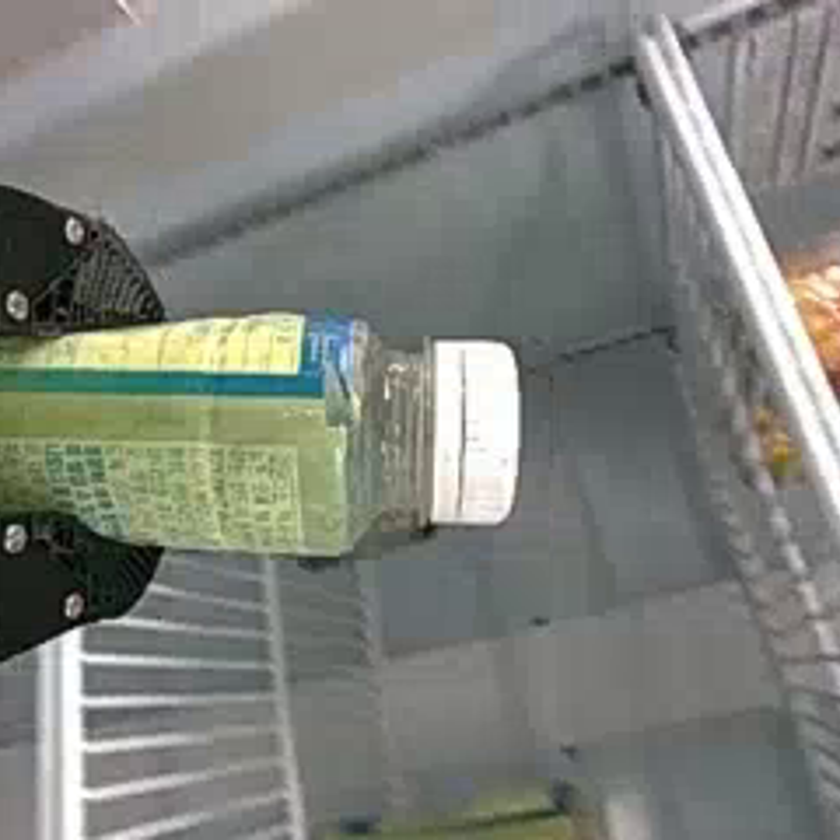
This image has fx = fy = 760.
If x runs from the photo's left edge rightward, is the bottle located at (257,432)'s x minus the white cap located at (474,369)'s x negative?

yes

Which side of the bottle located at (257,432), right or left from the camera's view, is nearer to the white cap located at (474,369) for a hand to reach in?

right

